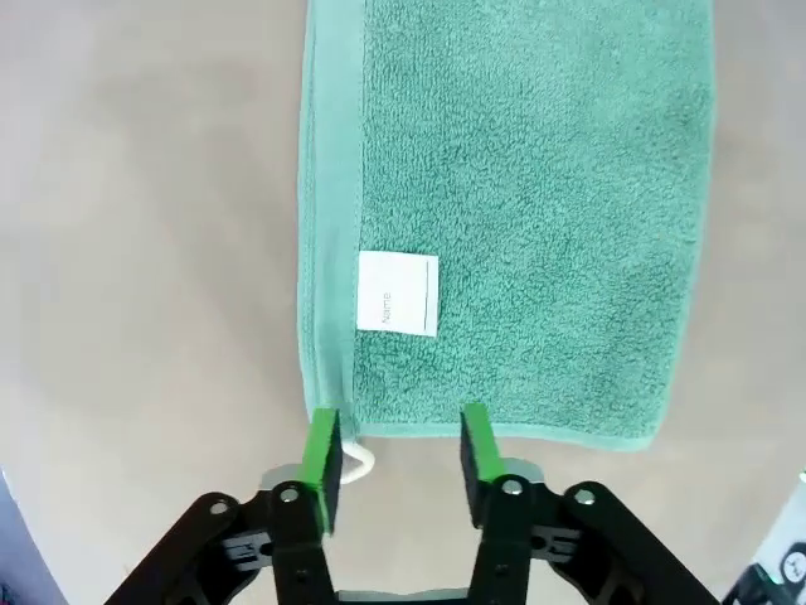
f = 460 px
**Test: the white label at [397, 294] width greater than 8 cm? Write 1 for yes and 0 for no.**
0

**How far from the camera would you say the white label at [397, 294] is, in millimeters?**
182

